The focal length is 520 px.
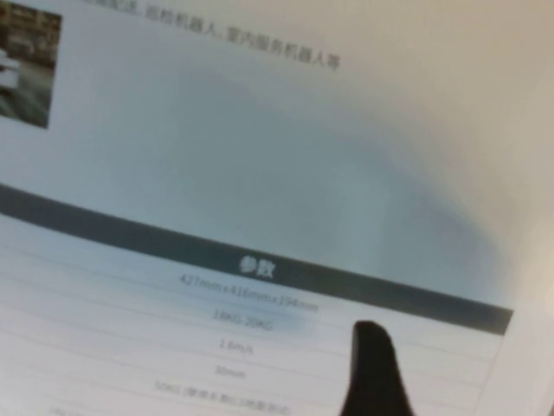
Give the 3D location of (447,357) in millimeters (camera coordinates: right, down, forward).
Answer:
(49, 39, 149)

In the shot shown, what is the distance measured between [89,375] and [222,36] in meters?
0.104

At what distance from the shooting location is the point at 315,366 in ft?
0.495

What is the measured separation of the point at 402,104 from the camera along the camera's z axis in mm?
133

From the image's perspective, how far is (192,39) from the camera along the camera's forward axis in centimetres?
13.2

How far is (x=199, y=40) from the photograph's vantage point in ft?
0.434

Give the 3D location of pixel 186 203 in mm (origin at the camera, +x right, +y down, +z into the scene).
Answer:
(-24, -4, 142)

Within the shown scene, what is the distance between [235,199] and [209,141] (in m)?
0.017

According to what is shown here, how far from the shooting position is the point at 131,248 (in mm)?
146

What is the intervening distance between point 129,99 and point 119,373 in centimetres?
7.9

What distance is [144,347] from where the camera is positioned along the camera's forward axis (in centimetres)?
15.3

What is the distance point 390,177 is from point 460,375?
0.200ft

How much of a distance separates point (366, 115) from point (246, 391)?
85mm

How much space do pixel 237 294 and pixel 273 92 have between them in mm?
56

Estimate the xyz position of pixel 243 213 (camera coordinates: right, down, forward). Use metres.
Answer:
(-0.009, -0.002, 0.142)

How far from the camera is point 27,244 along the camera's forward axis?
148 millimetres

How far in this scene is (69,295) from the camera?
15.1cm

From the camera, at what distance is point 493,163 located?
0.136 metres
